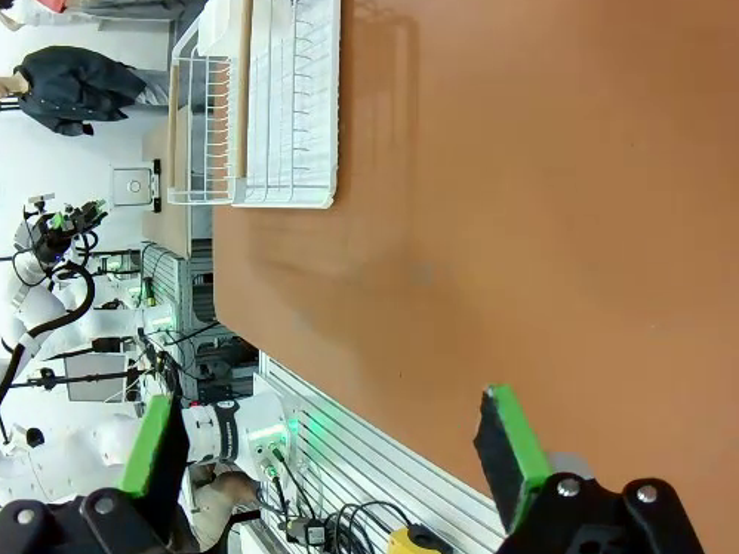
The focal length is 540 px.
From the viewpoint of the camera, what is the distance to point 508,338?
0.464m

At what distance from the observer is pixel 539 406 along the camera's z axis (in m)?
0.435

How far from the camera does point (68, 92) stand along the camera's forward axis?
2.467 meters

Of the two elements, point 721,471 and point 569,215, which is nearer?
point 721,471

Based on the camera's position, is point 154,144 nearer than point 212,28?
No

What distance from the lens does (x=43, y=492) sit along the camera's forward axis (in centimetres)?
80.3

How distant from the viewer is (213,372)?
2323 mm

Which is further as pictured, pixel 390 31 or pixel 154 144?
pixel 154 144

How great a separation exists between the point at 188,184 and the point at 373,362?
1.588 meters

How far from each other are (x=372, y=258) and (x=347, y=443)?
0.402 meters

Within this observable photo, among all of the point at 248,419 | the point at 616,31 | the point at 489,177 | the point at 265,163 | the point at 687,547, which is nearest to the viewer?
the point at 687,547

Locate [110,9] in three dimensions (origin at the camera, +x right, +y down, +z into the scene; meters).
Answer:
(-1.798, -1.886, 3.145)

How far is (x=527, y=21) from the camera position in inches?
16.34

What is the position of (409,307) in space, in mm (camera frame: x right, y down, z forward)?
(44, 33, 585)

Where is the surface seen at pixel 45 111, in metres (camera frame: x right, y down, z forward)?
(-1.807, -0.930, 2.533)

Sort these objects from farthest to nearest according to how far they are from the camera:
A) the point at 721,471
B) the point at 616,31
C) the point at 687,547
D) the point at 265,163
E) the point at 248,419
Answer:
the point at 248,419, the point at 265,163, the point at 616,31, the point at 721,471, the point at 687,547

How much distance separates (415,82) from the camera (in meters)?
0.551

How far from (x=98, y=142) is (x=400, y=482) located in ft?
9.922

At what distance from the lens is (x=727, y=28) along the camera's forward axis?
0.270 m

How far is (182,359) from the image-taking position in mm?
2074

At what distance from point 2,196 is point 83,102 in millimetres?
850

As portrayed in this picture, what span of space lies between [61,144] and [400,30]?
3.052m

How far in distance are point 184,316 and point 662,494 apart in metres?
2.132
